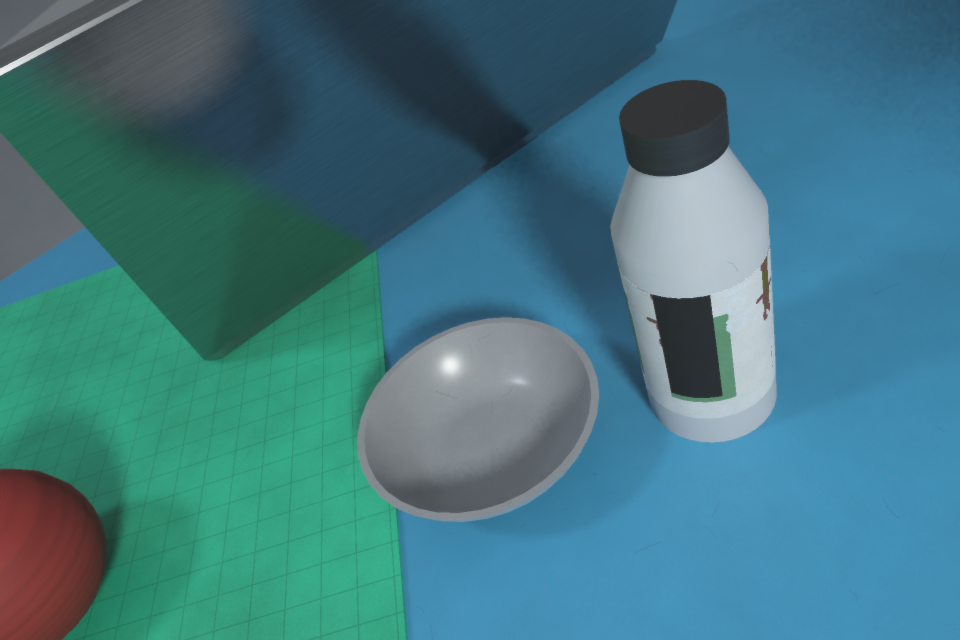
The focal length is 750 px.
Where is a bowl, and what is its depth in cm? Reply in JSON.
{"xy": [478, 419], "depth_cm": 32.1}
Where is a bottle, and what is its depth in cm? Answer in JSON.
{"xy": [695, 264], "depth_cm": 22.4}
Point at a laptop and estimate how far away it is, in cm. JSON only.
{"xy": [291, 129], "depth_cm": 30.3}
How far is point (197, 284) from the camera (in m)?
0.341
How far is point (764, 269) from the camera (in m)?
0.238
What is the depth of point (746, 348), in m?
0.252
